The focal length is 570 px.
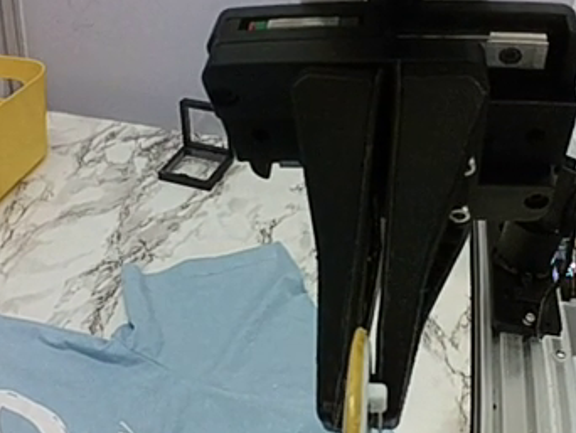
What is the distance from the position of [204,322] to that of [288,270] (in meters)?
0.103

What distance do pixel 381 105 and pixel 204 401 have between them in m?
0.344

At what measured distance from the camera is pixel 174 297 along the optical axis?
506mm

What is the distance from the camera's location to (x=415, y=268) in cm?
11.6

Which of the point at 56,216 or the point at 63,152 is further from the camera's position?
the point at 63,152

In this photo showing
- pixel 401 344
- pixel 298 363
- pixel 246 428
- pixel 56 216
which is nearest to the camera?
pixel 401 344

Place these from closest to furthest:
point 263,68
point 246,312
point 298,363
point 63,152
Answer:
point 263,68 → point 298,363 → point 246,312 → point 63,152

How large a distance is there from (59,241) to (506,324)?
17.76 inches

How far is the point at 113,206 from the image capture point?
2.032 feet

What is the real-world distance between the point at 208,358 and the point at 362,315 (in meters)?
0.354

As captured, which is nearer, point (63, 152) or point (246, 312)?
point (246, 312)

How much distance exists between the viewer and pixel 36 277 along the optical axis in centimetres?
52.2

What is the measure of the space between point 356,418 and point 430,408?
35.8 centimetres

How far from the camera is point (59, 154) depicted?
0.702 meters

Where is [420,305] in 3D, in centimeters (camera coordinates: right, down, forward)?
(2.7, 1.9, 11.5)

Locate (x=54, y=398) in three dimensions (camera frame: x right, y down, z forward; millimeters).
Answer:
(-186, 143, 410)

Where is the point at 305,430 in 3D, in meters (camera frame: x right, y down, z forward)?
(0.011, 0.158, 0.400)

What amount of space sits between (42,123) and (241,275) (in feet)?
1.104

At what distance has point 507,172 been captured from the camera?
15.9 cm

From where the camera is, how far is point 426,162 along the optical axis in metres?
0.120

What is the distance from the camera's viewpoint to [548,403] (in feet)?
1.387

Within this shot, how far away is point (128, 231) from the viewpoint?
0.585 m

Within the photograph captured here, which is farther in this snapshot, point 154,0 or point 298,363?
point 154,0
